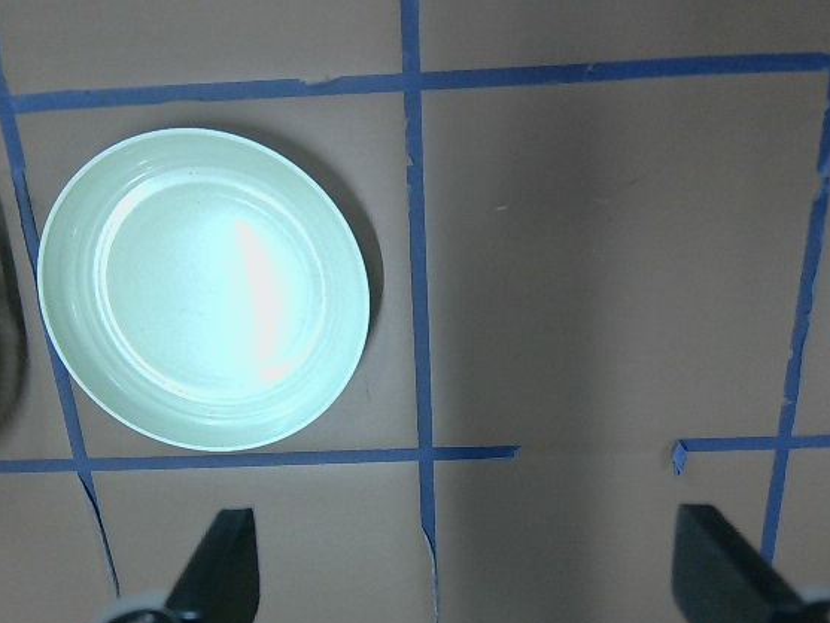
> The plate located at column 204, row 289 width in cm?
19.8
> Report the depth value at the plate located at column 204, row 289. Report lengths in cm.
43.3
